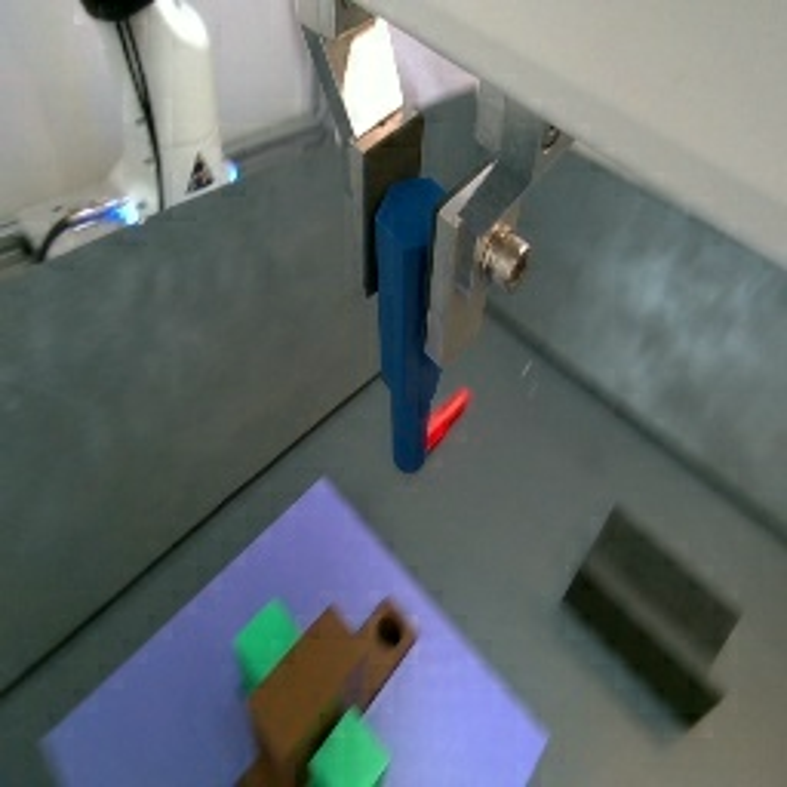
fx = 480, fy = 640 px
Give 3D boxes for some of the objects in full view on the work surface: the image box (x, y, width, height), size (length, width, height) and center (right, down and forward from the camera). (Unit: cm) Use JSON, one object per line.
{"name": "black block", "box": [566, 510, 172, 212], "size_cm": [11.7, 8.8, 4.9], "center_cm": [22.8, 14.2, 42.5]}

